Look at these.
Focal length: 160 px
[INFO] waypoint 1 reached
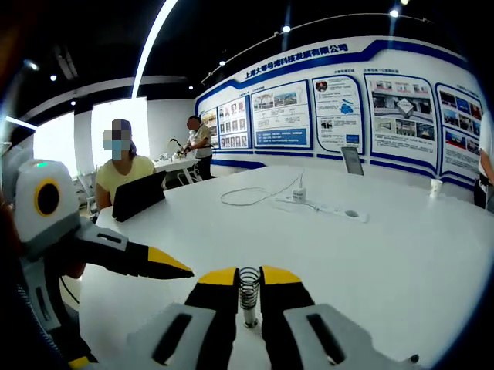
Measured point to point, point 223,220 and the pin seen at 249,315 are 1 foot apart.
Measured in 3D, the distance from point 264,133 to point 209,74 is 8 feet.
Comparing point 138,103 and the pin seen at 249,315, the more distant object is point 138,103.
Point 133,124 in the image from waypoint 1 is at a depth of 11 feet.
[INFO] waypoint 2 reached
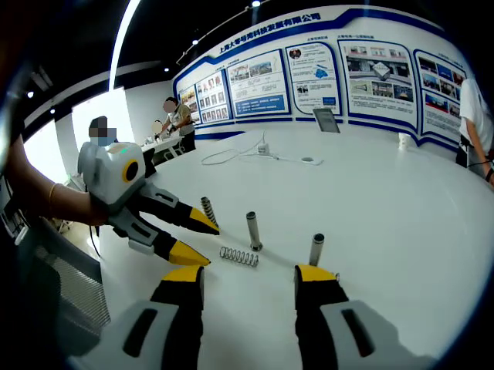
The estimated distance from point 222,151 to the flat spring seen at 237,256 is 2 feet.
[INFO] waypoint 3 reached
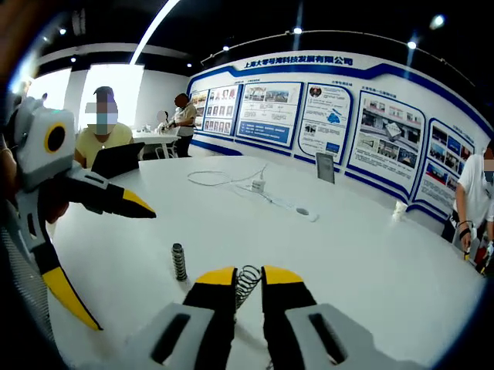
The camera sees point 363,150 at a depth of 5 feet.
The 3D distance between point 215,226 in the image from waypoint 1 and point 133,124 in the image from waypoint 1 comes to 15 feet.
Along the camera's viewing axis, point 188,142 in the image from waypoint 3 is 8 feet out.
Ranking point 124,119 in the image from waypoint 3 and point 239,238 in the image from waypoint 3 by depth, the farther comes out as point 124,119 in the image from waypoint 3.
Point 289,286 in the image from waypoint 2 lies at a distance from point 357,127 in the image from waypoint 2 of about 7 feet.
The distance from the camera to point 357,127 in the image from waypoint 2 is 5 feet.
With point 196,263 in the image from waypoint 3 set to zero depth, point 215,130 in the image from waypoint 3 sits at 10 feet.
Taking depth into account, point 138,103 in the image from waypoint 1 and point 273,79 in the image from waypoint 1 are 12 feet apart.
